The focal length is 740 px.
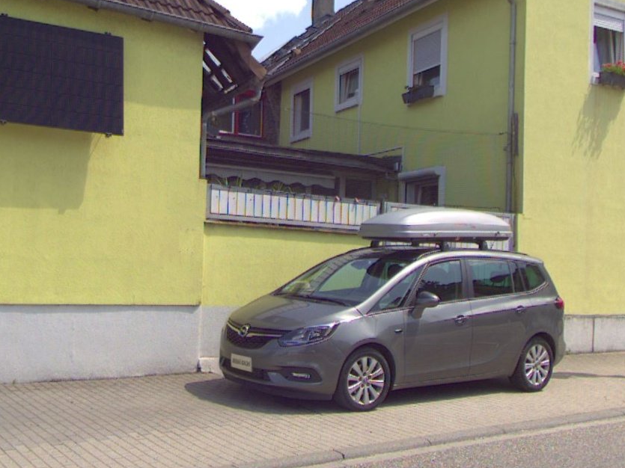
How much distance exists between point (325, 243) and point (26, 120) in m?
4.36

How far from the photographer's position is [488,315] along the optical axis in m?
8.78

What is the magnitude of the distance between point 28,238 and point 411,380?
4.68m

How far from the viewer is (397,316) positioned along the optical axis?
312 inches

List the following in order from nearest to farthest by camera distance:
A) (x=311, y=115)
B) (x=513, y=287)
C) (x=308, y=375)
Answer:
(x=308, y=375) → (x=513, y=287) → (x=311, y=115)

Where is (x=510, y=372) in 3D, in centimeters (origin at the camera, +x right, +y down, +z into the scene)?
(229, 159, 926)

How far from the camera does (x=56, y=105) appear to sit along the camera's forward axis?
7.83m

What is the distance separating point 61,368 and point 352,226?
3.75m

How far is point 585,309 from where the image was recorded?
528 inches

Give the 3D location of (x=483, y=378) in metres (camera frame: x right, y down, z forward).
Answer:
(2.05, 1.72, 9.51)

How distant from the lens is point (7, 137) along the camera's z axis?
770 cm

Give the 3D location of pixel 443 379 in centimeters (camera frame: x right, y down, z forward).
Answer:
(152, 167, 916)

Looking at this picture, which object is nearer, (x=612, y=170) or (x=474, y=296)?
(x=474, y=296)

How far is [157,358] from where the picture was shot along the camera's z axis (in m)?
8.74

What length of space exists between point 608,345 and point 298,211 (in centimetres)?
647

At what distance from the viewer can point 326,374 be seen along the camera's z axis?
290 inches

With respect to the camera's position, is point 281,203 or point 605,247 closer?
point 281,203

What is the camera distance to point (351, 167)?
1569 cm

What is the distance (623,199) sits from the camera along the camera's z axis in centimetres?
1403

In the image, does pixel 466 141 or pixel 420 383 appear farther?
pixel 466 141

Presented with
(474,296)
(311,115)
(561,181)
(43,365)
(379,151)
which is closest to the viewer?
(43,365)

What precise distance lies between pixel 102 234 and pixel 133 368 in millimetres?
1605

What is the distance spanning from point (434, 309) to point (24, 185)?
4.69 metres
